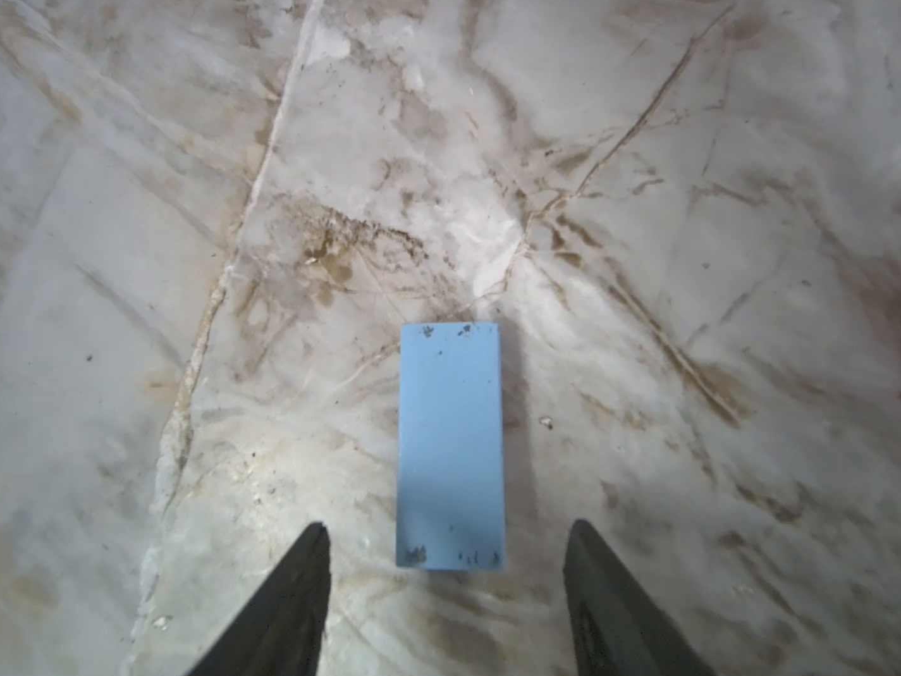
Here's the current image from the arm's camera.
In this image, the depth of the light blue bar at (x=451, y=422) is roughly 5 in.
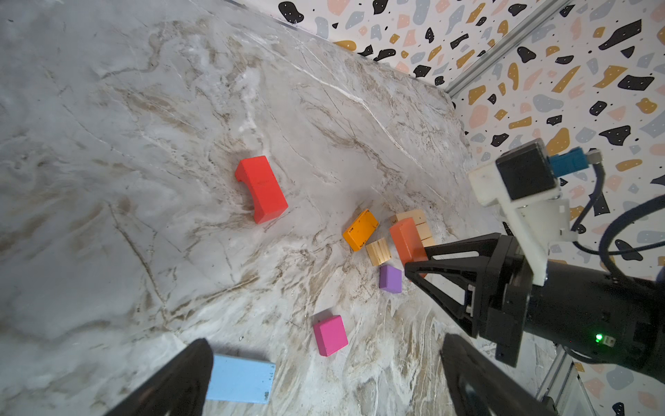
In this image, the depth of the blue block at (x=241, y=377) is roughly 8 in.
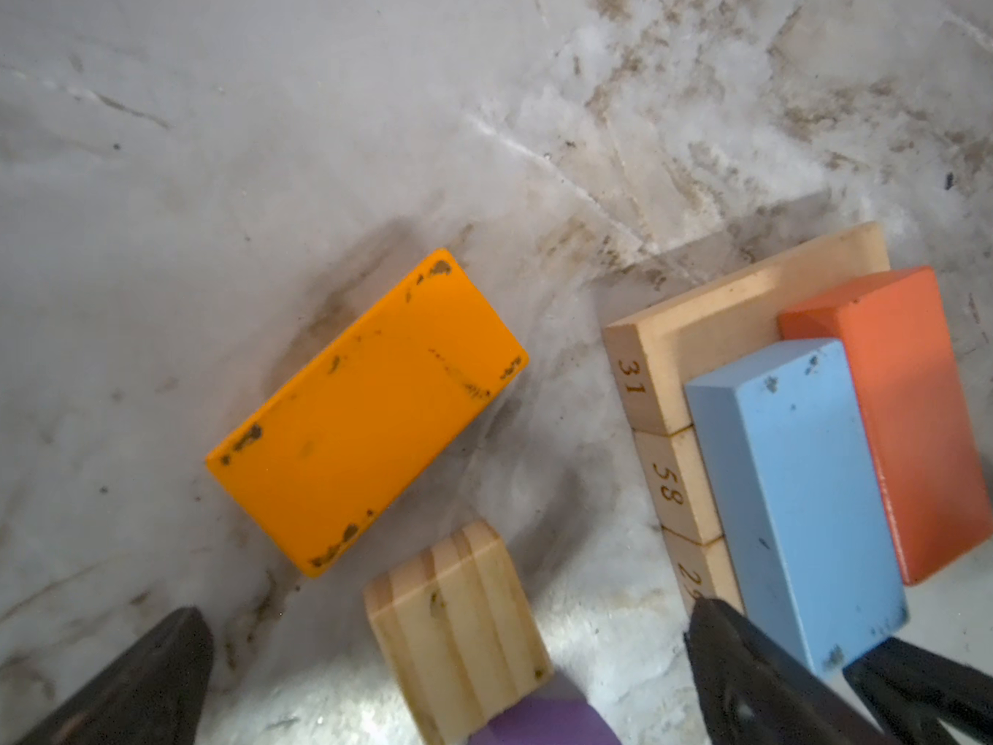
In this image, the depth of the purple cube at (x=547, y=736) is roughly 4 in.
